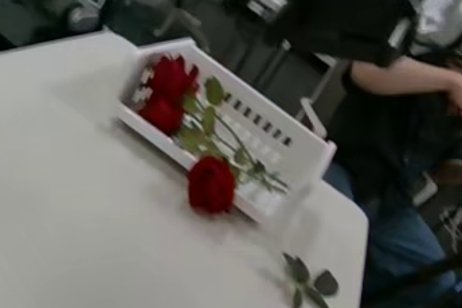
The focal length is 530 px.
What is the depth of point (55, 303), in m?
0.551
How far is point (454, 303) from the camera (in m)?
1.305
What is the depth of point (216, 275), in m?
0.730
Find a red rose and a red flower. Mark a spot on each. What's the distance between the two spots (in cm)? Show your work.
Red rose: at (211, 186), depth ≈ 79.0 cm
Red flower: at (173, 81), depth ≈ 89.3 cm
Difference in the image plane ≈ 19.5 cm
Depth difference = 89.3 - 79.0 = 10.3 cm
Total distance = √(difference in the image plane² + depth difference²) = √(19.5² + 10.3²) = 22.1 cm
